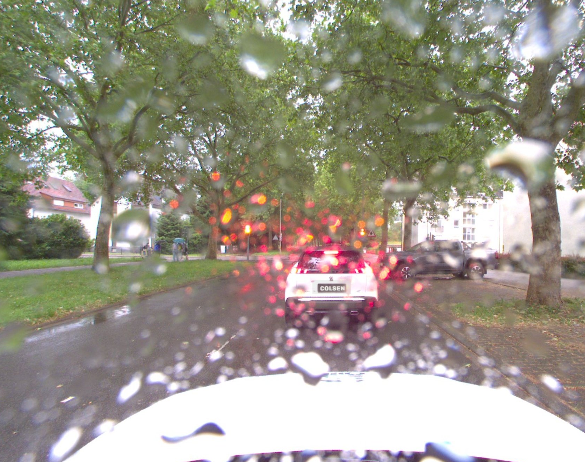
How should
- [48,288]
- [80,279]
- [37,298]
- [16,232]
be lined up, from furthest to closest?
[16,232] → [80,279] → [48,288] → [37,298]

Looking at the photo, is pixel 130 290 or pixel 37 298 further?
pixel 130 290

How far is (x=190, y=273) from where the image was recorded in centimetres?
1645

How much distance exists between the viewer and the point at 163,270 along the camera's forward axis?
17.9 m

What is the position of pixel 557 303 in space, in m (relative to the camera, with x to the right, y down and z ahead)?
(5.56, 1.49, 6.39)

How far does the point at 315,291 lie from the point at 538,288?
492 cm

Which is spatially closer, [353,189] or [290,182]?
[290,182]

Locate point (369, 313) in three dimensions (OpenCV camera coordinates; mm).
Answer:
(1418, 1464, 5896)

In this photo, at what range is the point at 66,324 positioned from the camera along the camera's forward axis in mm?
7430

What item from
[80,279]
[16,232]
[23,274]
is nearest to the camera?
[80,279]

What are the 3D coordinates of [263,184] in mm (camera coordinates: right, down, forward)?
(-2395, -4196, 31933)

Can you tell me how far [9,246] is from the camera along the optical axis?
2812 centimetres

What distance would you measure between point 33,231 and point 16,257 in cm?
335

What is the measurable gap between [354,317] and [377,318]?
16.0 inches

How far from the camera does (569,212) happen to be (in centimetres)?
2188

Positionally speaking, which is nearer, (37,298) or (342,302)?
(342,302)

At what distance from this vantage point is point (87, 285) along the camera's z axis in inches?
467

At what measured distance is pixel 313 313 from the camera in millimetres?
5914

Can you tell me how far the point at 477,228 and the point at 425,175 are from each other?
41023 mm

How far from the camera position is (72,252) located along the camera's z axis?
3213cm

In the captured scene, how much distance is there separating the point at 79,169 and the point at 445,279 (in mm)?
21379

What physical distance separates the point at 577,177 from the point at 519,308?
4.91 meters

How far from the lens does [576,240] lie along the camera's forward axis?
69.5 feet
